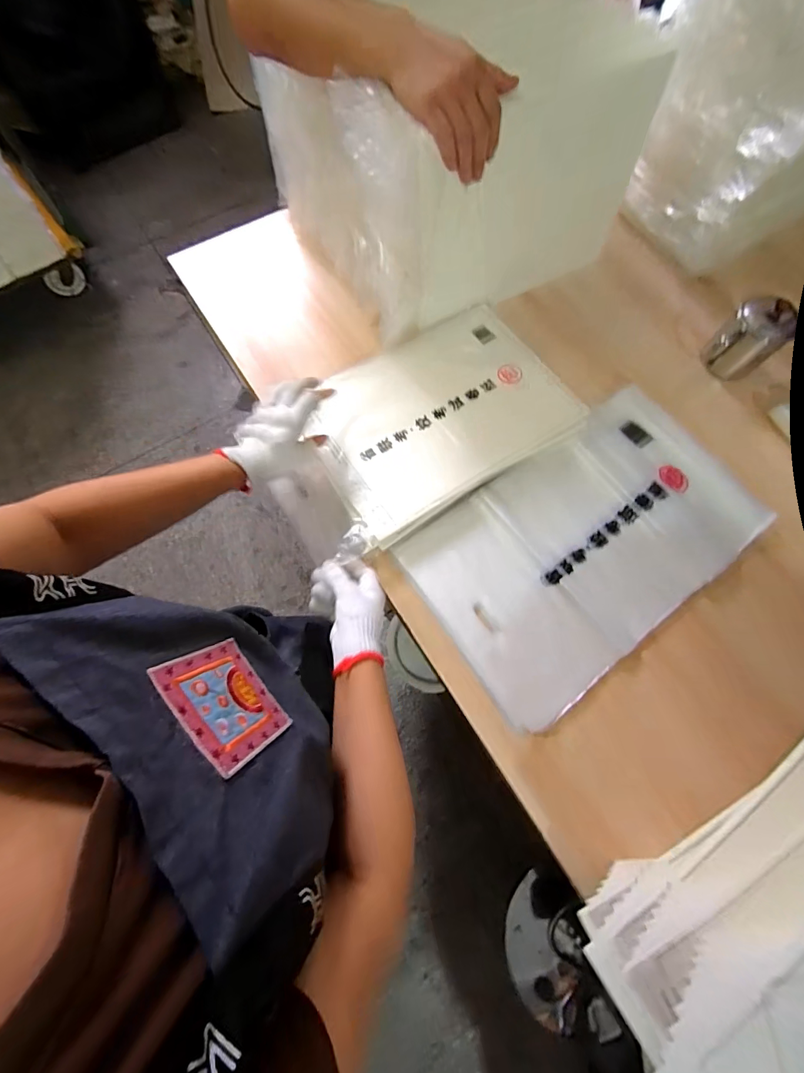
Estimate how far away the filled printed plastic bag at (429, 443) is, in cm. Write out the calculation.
Edge pixels: (336, 490), (540, 359)
True size ≈ 36.5 cm
Size in the image = √((540 − 336)² + (490 − 359)²) = 242 px
Focal length ≈ 410 px
Distance = focal length × true size ÷ size in the image = 410 × 36.5 ÷ 242 = 61.8 cm
